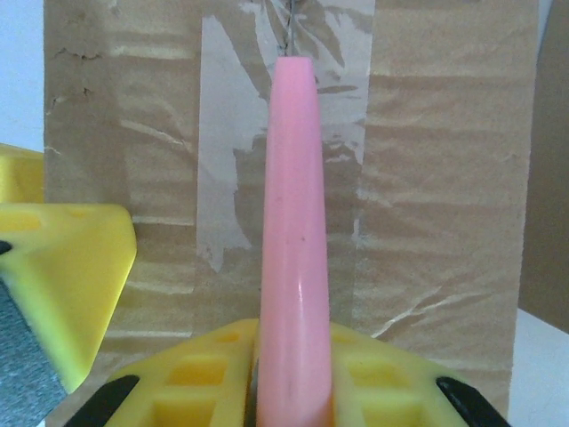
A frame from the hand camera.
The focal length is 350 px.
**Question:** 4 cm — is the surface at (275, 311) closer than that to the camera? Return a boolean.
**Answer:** false

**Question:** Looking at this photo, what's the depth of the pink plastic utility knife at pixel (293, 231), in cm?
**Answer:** 6.1 cm

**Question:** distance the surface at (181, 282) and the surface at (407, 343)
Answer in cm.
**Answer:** 6.6 cm

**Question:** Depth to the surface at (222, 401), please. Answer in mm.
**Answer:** 58 mm

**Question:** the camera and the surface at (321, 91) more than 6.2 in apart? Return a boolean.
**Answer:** false

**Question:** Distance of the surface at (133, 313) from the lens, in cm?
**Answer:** 9.9 cm

